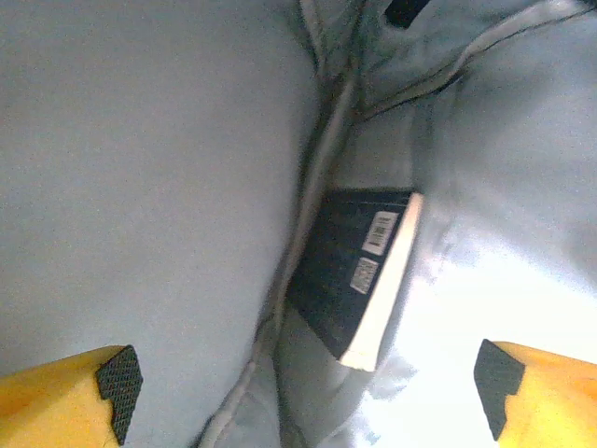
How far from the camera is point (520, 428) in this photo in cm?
7.5

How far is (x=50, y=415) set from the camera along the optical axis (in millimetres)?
63

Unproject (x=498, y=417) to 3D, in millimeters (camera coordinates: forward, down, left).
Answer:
(83, 43, -46)

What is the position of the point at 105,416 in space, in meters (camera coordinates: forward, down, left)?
(0.079, 0.041, 0.042)

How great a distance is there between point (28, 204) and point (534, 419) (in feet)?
0.518

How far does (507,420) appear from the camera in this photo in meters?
0.080

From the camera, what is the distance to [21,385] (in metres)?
0.070

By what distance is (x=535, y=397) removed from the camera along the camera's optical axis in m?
0.070

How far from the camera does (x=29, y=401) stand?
0.065 metres

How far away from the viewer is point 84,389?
72mm

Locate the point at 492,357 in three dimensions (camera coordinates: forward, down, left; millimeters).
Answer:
(85, 30, -45)

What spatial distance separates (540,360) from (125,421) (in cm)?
9.5

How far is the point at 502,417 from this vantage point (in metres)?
0.082

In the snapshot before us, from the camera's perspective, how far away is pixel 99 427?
77mm
